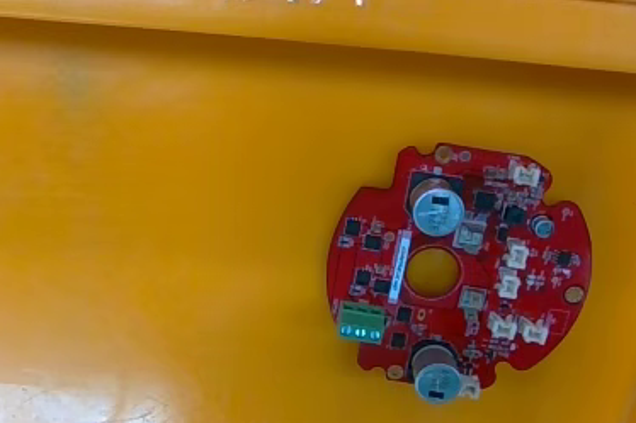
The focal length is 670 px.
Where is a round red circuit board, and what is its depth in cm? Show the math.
Position in the image: (459, 270)
Edges: (357, 361), (550, 184)
Size in pixels = sqrt((550 - 357)^2 + (361 - 184)^2) = 262 px
Real size: about 9.2 cm
Distance from the camera = focal length * real size / size in pixels = 670 * 9.2 / 262 = 23.5 cm
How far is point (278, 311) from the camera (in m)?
0.247
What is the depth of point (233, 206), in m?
0.232
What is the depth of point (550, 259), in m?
0.229
